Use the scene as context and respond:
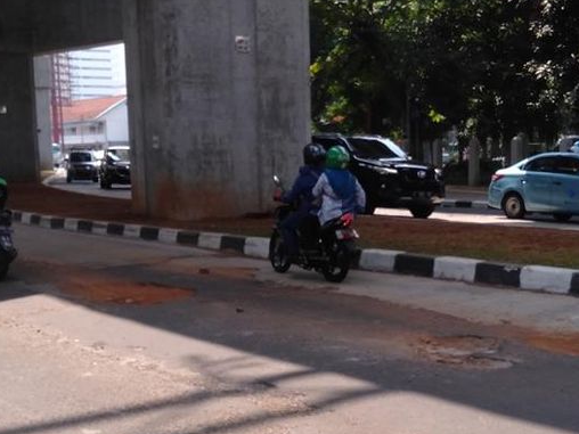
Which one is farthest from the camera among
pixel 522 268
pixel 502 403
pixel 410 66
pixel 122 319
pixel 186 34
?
pixel 410 66

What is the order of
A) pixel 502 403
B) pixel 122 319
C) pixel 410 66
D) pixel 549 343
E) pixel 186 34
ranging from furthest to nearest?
pixel 410 66
pixel 186 34
pixel 122 319
pixel 549 343
pixel 502 403

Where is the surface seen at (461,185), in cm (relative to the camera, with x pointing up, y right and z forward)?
(119, 639, 2904)

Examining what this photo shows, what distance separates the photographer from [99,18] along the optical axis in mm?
30212

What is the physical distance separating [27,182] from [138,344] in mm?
25689

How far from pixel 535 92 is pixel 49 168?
40209 mm

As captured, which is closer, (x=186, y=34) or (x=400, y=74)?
(x=186, y=34)

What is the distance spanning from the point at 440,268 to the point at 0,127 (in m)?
24.6

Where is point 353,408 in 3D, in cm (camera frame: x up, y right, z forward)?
(-109, 37, 451)

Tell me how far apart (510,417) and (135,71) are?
11576 millimetres

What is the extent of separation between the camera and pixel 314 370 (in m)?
5.26

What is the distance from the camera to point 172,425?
4333 millimetres

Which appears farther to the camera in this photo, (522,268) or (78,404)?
(522,268)

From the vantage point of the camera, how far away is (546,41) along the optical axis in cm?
2559

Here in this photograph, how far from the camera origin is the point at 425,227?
41.7 ft

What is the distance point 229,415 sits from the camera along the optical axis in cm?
447

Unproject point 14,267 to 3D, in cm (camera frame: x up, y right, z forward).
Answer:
(-63, -346, 1021)

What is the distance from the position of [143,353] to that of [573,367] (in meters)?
3.05

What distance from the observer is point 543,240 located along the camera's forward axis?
10.7 meters

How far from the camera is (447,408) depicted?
175 inches

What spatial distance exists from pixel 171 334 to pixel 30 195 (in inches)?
727

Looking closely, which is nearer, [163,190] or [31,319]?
[31,319]

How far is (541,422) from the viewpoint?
420cm
